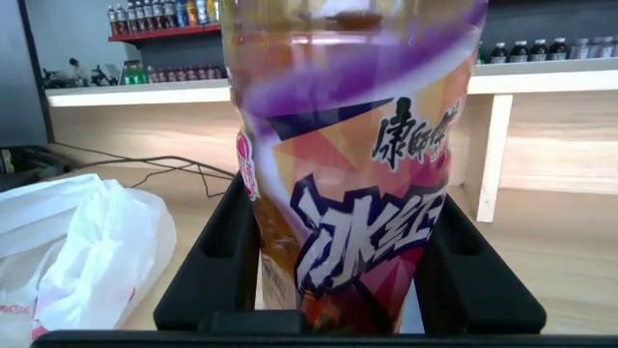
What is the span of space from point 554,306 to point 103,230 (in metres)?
0.404

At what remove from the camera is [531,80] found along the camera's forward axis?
1.084 ft

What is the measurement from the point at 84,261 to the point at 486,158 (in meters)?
0.430

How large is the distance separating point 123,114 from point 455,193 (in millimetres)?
631

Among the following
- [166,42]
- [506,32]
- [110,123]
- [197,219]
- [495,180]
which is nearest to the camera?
[495,180]

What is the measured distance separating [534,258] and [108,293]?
38.9 centimetres

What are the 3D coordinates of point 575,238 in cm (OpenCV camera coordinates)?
(28.3, 6.7, 32.8)

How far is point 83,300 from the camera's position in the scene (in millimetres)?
234

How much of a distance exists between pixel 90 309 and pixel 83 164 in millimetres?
585

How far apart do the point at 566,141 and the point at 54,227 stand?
2.166ft

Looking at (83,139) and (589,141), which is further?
(83,139)

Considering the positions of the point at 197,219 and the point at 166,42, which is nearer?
the point at 197,219

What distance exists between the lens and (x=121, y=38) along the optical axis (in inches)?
76.79

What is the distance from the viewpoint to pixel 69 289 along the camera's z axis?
0.282 meters

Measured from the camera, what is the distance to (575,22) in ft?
4.894

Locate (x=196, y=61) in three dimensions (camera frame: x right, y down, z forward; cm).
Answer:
(-70.0, -71.4, 196.8)

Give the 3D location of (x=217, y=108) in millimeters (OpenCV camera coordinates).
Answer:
(-158, -116, 552)

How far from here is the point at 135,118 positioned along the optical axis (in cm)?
62.1

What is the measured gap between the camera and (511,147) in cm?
41.4

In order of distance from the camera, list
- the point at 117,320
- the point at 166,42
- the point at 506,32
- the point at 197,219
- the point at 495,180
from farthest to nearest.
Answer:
1. the point at 166,42
2. the point at 506,32
3. the point at 197,219
4. the point at 495,180
5. the point at 117,320

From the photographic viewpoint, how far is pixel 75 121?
680mm

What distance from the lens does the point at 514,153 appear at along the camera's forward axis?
1.363 feet

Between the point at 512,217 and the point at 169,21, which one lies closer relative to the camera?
the point at 512,217
